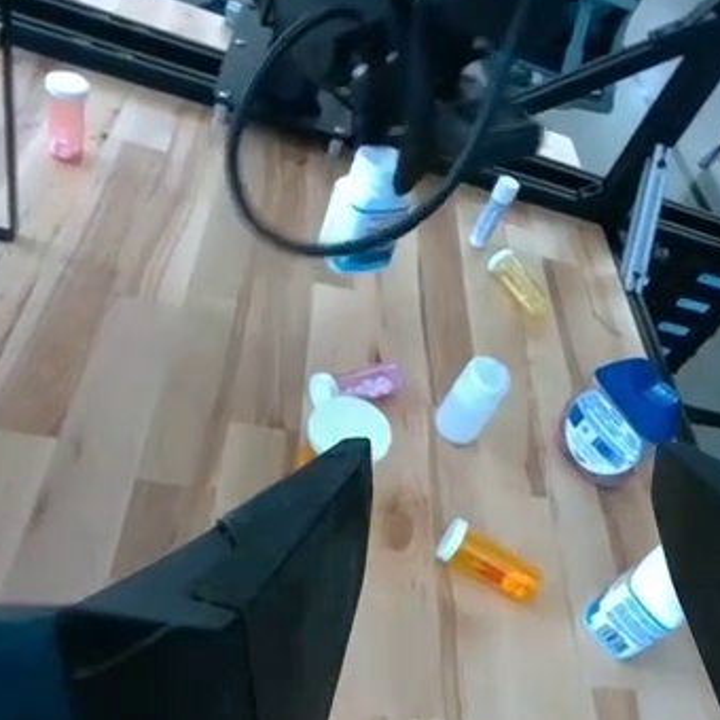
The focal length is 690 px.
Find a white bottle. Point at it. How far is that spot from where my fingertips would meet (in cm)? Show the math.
Where the fingertips would meet: pixel (527, 475), depth ≈ 11.0 cm
White bottle: pixel (636, 615), depth ≈ 39.5 cm
Ahead = object depth − fingertip depth = 39.5 − 11.0 = 28.5 cm
Right of the fingertips ≈ 8.9 cm
Down from the fingertips ≈ 13.1 cm
Straight-line distance = √(ahead² + right² + down²) = √(28.5² + 8.9² + 13.1²) = 32.6 cm
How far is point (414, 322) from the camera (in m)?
0.556
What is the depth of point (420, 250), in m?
0.622
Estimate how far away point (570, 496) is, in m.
0.502
